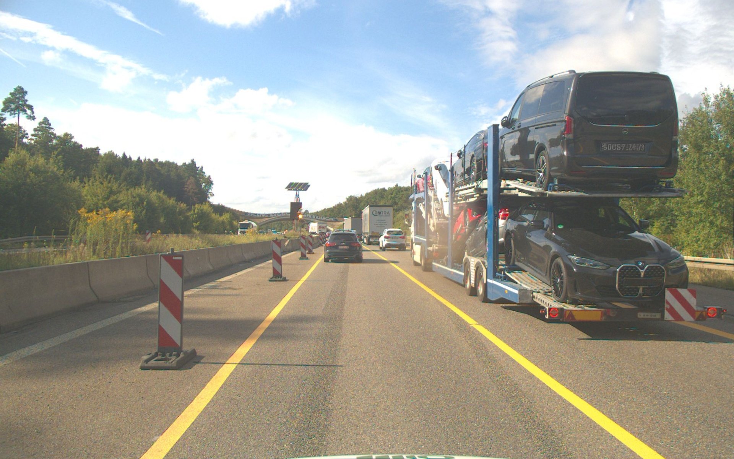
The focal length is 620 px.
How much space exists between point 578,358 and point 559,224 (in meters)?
2.90

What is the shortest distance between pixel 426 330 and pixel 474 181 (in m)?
7.28

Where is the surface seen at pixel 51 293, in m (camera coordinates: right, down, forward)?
(-5.67, 1.14, 10.89)

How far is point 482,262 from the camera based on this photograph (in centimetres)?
1312

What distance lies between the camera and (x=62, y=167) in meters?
60.0

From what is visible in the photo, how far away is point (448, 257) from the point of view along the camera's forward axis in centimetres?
1865

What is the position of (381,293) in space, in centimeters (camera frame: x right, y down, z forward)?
(21, 157, 1503)

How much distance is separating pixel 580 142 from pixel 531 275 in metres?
3.13

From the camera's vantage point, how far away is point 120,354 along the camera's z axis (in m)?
6.98

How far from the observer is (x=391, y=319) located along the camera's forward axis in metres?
10.5

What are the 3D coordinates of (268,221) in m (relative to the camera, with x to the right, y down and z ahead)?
(-3.20, -0.12, 19.01)

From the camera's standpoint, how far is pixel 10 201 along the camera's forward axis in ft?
164

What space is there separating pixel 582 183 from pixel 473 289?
470 centimetres

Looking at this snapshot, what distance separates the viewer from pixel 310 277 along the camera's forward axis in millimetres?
19985

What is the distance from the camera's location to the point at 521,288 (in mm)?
10359

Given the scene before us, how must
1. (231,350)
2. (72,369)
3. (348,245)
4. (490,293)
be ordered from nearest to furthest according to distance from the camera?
(72,369), (231,350), (490,293), (348,245)

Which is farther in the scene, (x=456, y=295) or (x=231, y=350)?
(x=456, y=295)

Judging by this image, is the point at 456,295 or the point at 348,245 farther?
the point at 348,245

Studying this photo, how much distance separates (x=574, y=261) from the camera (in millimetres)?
9050

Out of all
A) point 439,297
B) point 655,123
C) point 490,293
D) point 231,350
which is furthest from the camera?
point 439,297

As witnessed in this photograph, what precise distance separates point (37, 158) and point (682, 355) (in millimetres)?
55408

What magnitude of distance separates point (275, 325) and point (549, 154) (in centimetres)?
519
